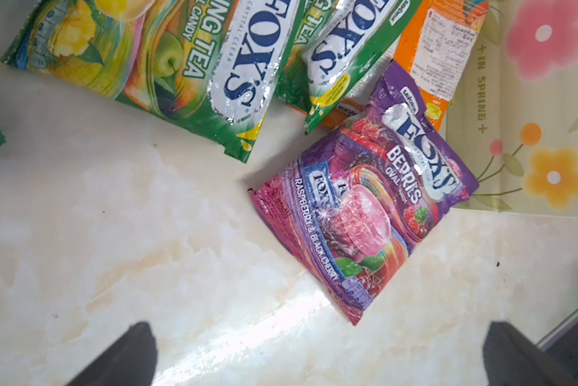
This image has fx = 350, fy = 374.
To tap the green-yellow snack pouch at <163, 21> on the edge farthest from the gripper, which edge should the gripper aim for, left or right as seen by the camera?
left
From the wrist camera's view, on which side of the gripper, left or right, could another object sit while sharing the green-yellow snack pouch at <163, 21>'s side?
left
